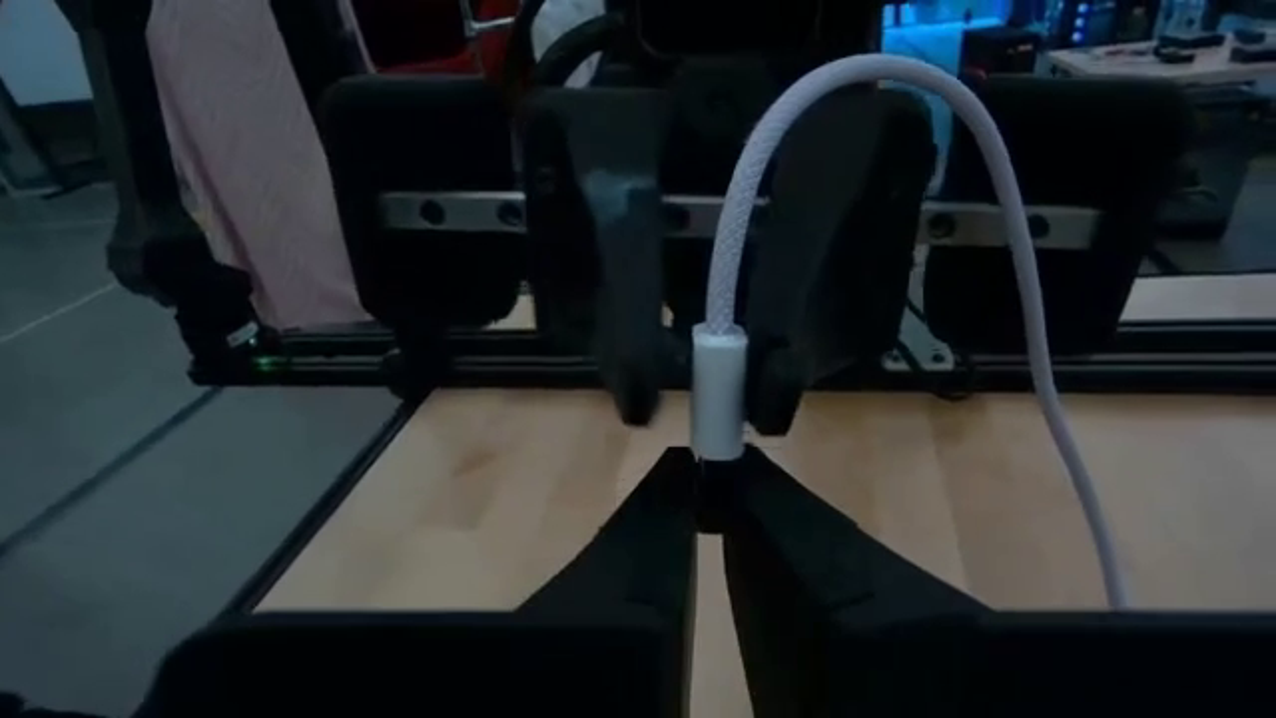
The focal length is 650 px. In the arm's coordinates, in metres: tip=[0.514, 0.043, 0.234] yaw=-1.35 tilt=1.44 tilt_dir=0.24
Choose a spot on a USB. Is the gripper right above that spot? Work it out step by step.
USB: at (720, 389)
Where the gripper would land: (707, 473)
Error right in the image ≈ 0.003 m
Error up in the image ≈ -0.006 m (as if seen from straight overhead; perspective puts the point's pixel above the landing spot)
Image right, in the arm's axes = (cos(yaw), sin(yaw)) = (cos(-1.35), sin(-1.35)) = (0.219, -0.976)
Image up, in the arm's axes = (-sin(yaw), cos(yaw)) = (0.976, 0.219)
Move = error right × image right + error up × image up = 0.003 × (0.219, -0.976) + (-0.006) × (0.976, 0.219) = (-0.005, -0.004) m
Goal = tip + move = (0.514, 0.043) + (-0.005, -0.004) = (0.509, 0.039) m
Length of the move = √((-0.005)² + (-0.004)²) = 0.006 m
Lined up (within 0.02 m)? 0.006 < 0.02, so yes
